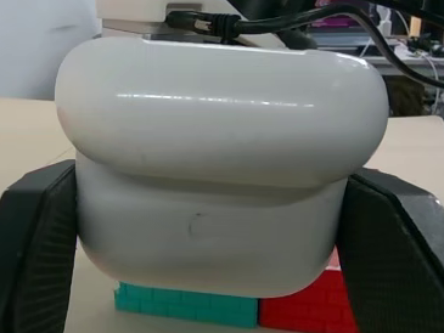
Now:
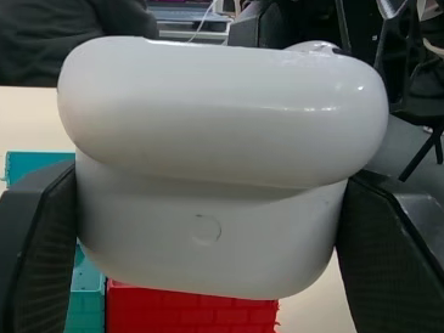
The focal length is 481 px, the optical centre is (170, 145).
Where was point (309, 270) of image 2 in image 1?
on the gripper
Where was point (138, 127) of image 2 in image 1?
moved
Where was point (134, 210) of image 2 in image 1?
moved
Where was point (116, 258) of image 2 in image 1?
on the gripper
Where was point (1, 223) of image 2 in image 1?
on the gripper
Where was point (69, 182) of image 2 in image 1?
on the gripper
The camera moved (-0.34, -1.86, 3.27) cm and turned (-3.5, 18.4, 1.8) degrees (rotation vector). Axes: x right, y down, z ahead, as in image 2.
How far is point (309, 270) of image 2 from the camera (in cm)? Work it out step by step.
Same point in image 1: it moves with the camera, so can't triangulate
Estimated depth ≈ 9.0 cm
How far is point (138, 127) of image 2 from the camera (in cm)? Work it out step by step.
Same point in image 1: it moved, so can't triangulate
Estimated depth ≈ 7.5 cm
